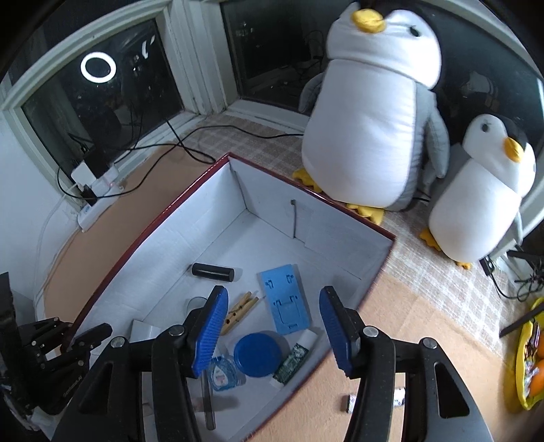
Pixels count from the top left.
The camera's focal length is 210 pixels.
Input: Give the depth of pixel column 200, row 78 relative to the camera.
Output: 385 millimetres
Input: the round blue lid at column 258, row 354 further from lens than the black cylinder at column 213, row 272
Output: no
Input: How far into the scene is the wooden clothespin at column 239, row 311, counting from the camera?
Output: 217 millimetres
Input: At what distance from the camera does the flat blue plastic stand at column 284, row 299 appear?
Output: 223 millimetres
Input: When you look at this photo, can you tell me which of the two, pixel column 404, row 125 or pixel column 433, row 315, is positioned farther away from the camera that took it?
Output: pixel column 433, row 315
